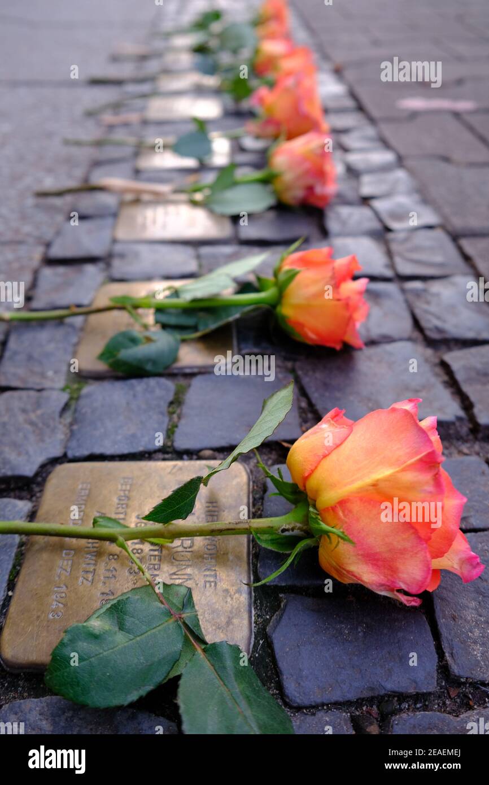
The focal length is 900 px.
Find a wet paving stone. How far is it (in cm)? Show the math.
Pixel: (350, 648)
Opposite edges: (273, 647), (435, 652)
Span in the image = sqrt((435 - 273)^2 + (652 - 647)^2) = 162 px
Actual span: about 7.1 cm
Depth = focal length * actual span / span in the image = 900 * 7.1 / 162 = 39.4 cm
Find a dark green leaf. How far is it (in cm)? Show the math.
Pixel: (117, 652)
Opposite edges: (54, 692), (172, 616)
Span in the image = sqrt((172 - 54)^2 + (692 - 616)^2) = 140 px
Actual span: about 5.6 cm
Depth = focal length * actual span / span in the image = 900 * 5.6 / 140 = 36.0 cm
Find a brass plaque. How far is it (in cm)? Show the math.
Pixel: (122, 321)
Opposite edges: (84, 324), (232, 344)
Span in the image = sqrt((232 - 84)^2 + (344 - 324)^2) = 149 px
Actual span: about 9.4 cm
Depth = focal length * actual span / span in the image = 900 * 9.4 / 149 = 56.8 cm
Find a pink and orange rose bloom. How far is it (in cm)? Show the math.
Pixel: (378, 486)
Opposite edges: (333, 409), (435, 588)
Span in the image = sqrt((435 - 333)^2 + (588 - 409)^2) = 206 px
Actual span: about 8.1 cm
Depth = focal length * actual span / span in the image = 900 * 8.1 / 206 = 35.4 cm
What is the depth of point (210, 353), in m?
0.552
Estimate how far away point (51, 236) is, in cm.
68.9
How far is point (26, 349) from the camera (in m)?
0.561
